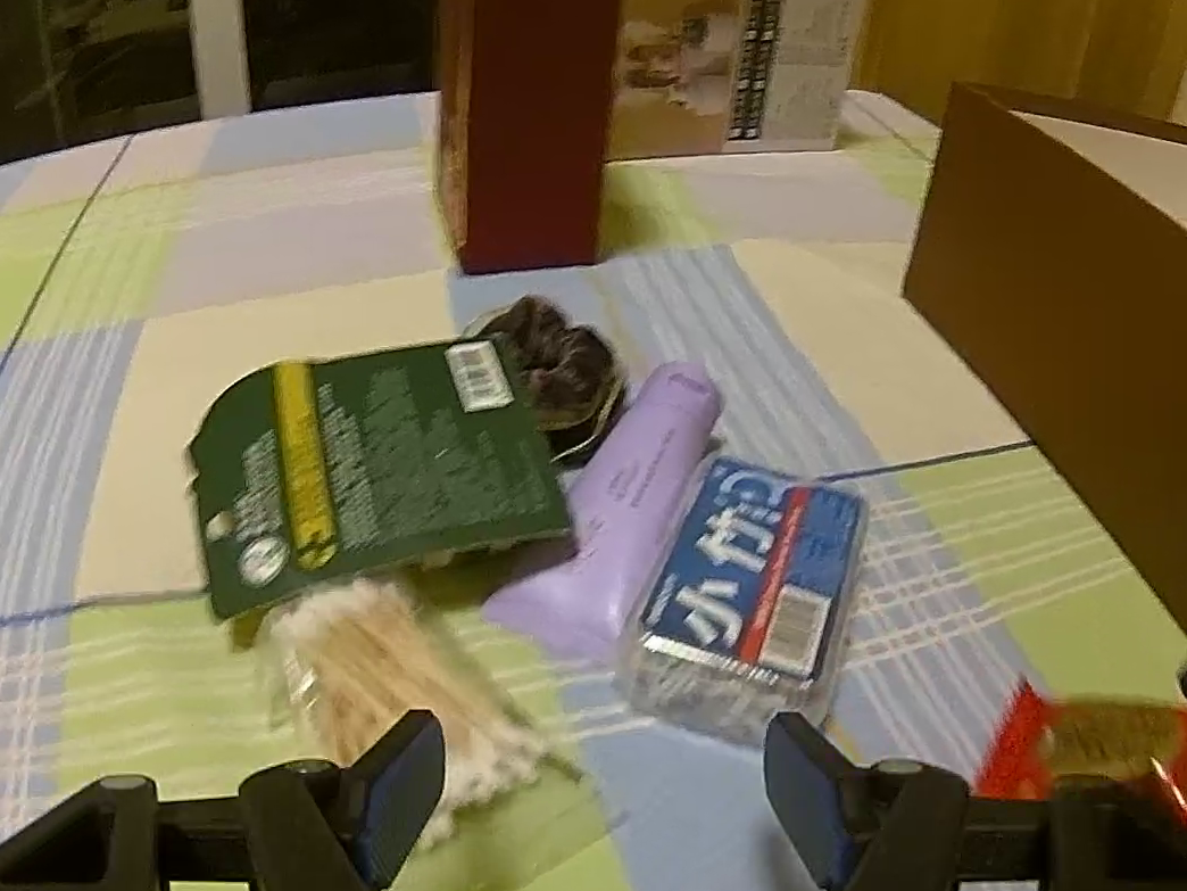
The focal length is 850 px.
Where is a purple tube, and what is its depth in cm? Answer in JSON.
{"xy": [571, 605], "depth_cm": 25.1}
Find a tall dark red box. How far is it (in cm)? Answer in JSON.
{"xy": [526, 25], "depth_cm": 30.7}
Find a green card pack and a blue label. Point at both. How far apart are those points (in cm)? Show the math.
Green card pack: at (343, 468), depth ≈ 24.9 cm
Blue label: at (754, 580), depth ≈ 22.9 cm
Offset across the image ≈ 12.4 cm
Depth offset = 24.9 − 22.9 = 2.0 cm
Straight-line distance = √(offset across the image² + depth offset²) = √(12.4² + 2.0²) = 12.6 cm
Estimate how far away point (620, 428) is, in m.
0.283
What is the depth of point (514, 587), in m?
0.255
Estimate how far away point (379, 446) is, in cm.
25.5
